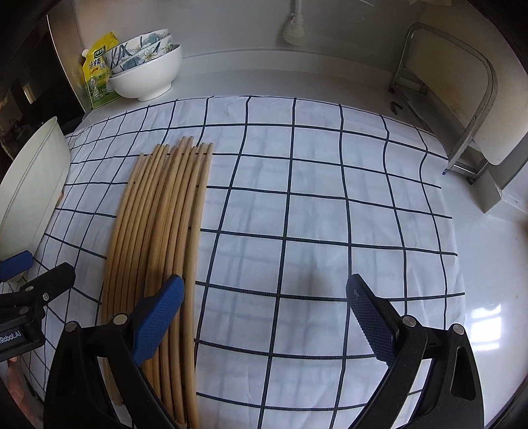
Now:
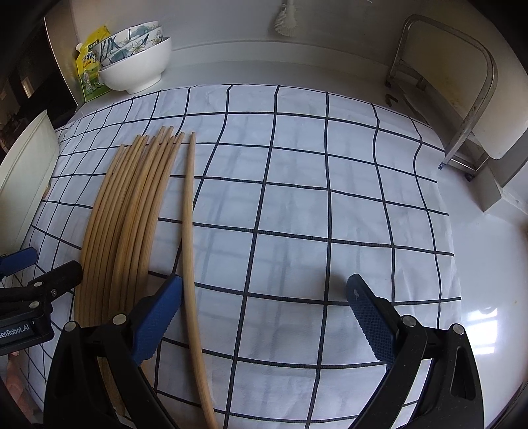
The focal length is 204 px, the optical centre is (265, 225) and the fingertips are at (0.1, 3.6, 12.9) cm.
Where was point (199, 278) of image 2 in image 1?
[233, 283]
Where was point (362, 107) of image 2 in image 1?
[372, 119]
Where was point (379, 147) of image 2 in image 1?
[388, 157]
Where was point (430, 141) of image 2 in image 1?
[435, 149]
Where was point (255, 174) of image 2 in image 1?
[278, 185]
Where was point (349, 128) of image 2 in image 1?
[362, 140]
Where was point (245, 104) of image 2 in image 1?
[263, 116]
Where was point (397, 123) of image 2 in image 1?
[404, 134]
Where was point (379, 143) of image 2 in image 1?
[388, 153]
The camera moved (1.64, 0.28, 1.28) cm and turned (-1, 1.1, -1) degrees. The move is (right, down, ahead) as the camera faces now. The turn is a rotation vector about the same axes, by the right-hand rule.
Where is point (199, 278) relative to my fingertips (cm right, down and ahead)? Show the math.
Same point in image 1: (233, 283)
Lens distortion: too large to triangulate
Estimated depth ~ 11.6 cm
Right of the camera ~ -4.0 cm
Down from the camera ~ 3.2 cm
From the fingertips = (right, down, depth) - fingertips = (-4.0, 3.2, 11.6) - (0.1, 3.6, 12.9) = (-4.1, -0.4, -1.3) cm
Between the fingers? maybe
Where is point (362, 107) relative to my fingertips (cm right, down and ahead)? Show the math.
Same point in image 1: (372, 119)
Lens distortion: too large to triangulate
Estimated depth ~ 15.1 cm
Right of the camera ~ 9.1 cm
Down from the camera ~ -11.1 cm
From the fingertips = (right, down, depth) - fingertips = (9.1, -11.1, 15.1) - (0.1, 3.6, 12.9) = (9.0, -14.7, 2.2) cm
Between the fingers? no
